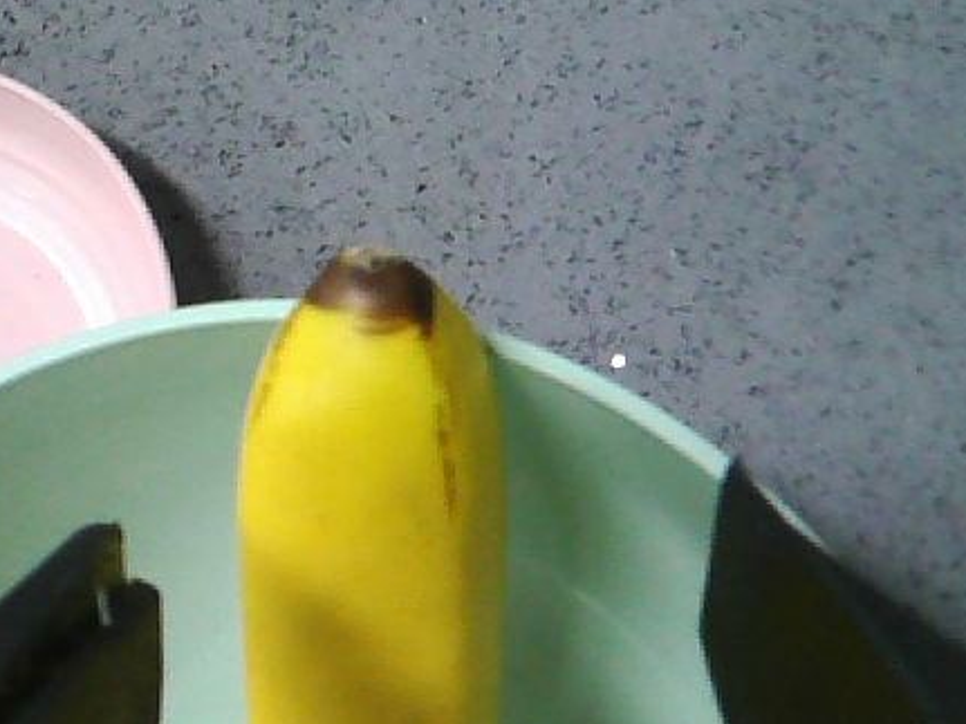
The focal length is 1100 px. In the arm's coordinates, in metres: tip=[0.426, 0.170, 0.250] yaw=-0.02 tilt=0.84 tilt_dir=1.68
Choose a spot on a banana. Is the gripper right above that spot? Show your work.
Banana: pixel (370, 467)
Where the gripper would land: (468, 658)
Gap right in the image ≈ -0.009 m
Gap up in the image ≈ 0.019 m
Image right, in the arm's axes = (cos(yaw), sin(yaw)) = (cos(-0.02), sin(-0.02)) = (1.000, -0.020)
Image up, in the arm's axes = (-sin(yaw), cos(yaw)) = (0.020, 1.000)
Move = gap right × image right + gap up × image up = -0.009 × (1.000, -0.020) + 0.019 × (0.020, 1.000) = (-0.009, 0.019) m
Goal = tip + move = (0.426, 0.170) + (-0.009, 0.019) = (0.417, 0.189) m
Distance to move = √((-0.009)² + 0.019²) = 0.021 m
Lined up (within 0.02 m)? 0.021 ≥ 0.02, so no
